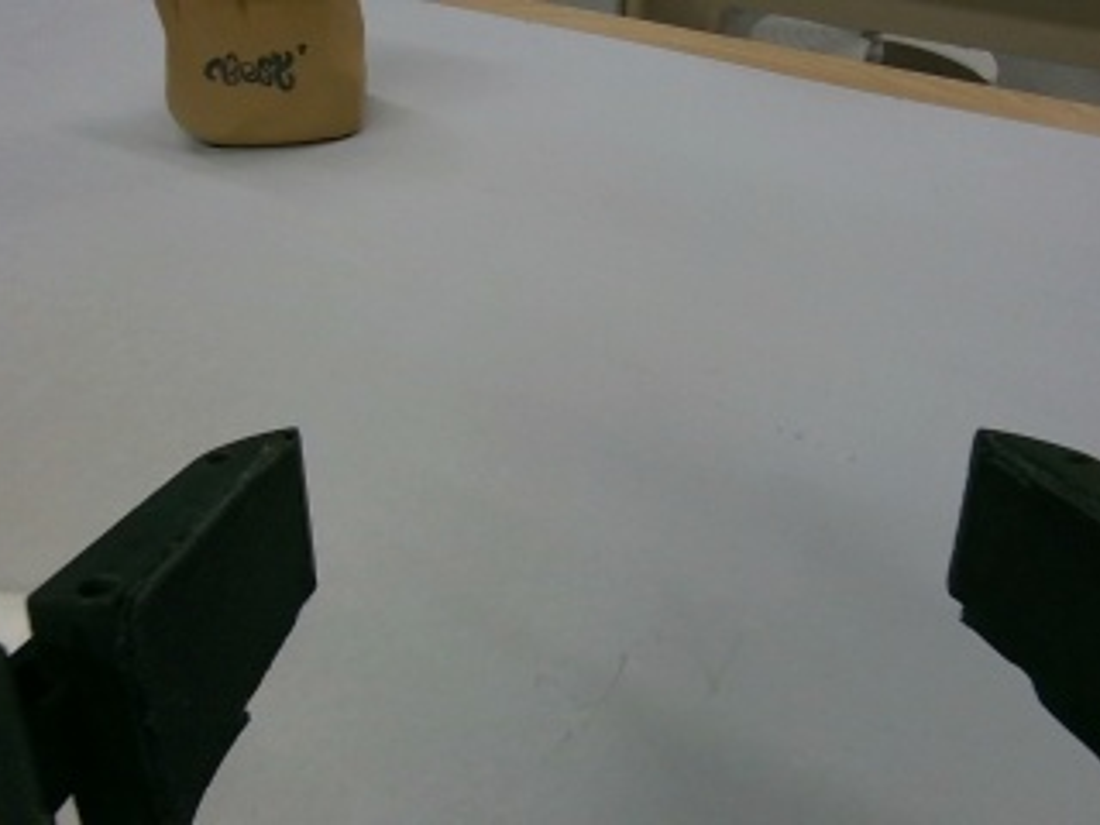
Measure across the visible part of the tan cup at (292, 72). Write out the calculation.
Actual size ~ 7.3 cm
Edge pixels: (166, 72), (362, 72)
Apparent size = 362 - 166 = 196 px
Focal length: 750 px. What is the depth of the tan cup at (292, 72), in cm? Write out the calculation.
Distance = focal length * actual size / apparent size = 750 * 7.3 / 196 = 27.9 cm
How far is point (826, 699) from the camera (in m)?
0.14
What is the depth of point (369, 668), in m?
0.15
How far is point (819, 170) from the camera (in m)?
0.29
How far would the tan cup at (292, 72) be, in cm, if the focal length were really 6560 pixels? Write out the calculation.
Distance = focal length * actual size / apparent size = 6560 * 7.3 / 196 = 244.3 cm
